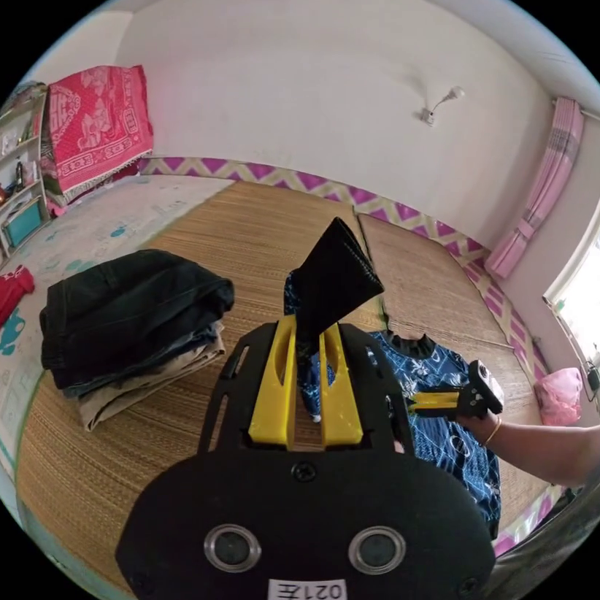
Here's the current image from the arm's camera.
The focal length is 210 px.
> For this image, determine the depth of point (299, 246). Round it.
~0.84 meters
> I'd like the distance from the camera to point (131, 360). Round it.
~0.29 meters
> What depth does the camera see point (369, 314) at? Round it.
~0.63 meters
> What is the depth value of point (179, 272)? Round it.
~0.36 meters
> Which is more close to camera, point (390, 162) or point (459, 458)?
point (459, 458)
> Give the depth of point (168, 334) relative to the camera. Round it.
~0.32 meters
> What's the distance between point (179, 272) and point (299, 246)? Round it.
~0.56 meters
